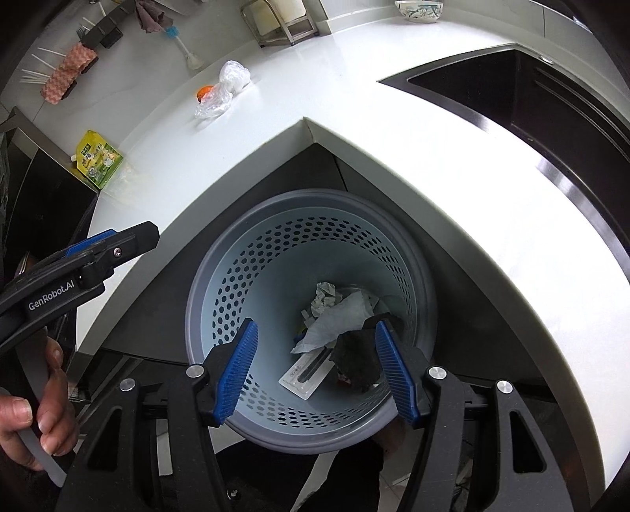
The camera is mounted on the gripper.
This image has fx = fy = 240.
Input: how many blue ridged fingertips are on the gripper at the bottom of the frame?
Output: There are two blue ridged fingertips.
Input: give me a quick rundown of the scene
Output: It's a kitchen corner with a white curved countertop, a dark sink on the right and a few items along the back wall. A grey bin with some trash in it sits below the counter edge, and a black gripper is reaching in from the bottom. A hand is holding another black tool on the left.
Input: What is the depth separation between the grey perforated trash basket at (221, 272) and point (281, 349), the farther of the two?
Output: 11.3 cm
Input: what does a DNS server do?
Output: Translates domain names into IP addresses.
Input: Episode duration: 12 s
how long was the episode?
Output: The episode was 12 s long.
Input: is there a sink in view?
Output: Yes, on the right.
